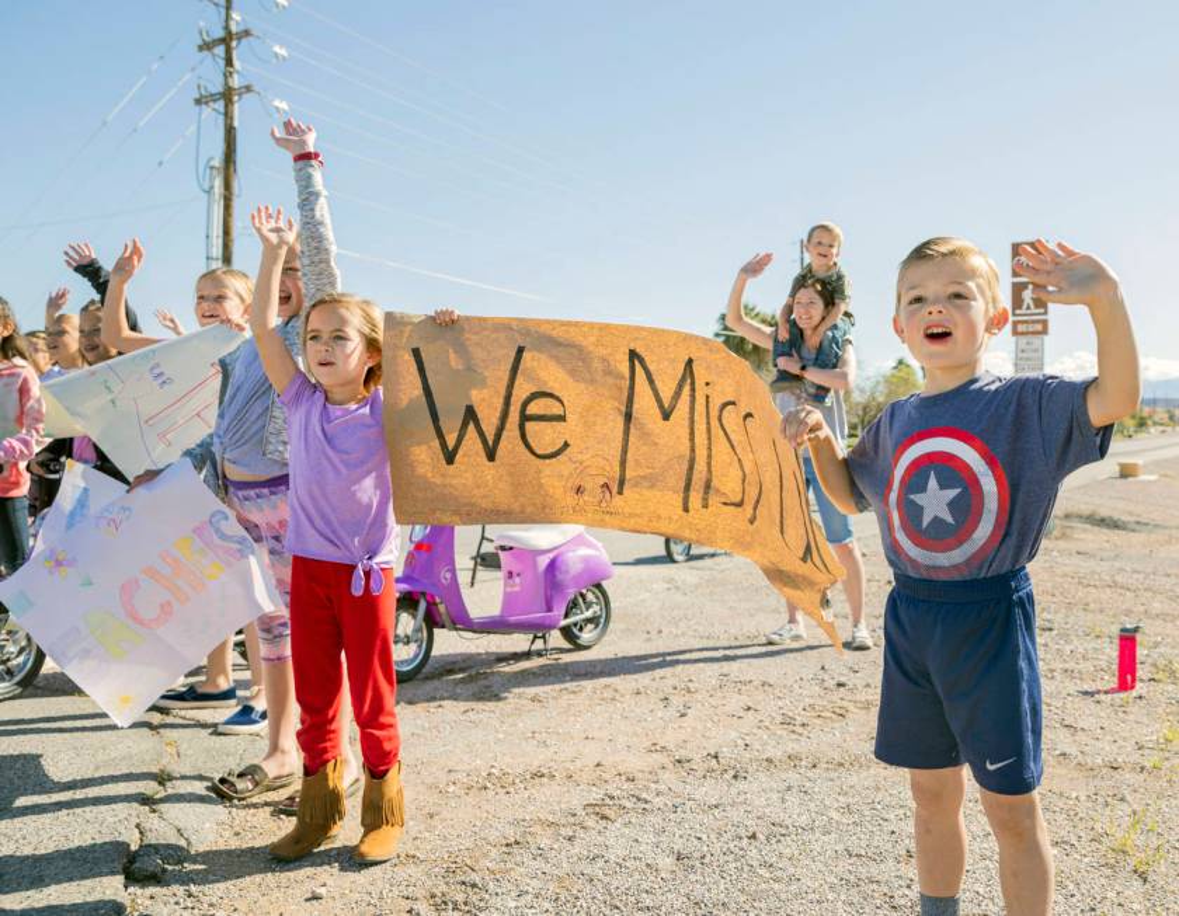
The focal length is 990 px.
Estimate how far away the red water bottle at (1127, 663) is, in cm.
494.1
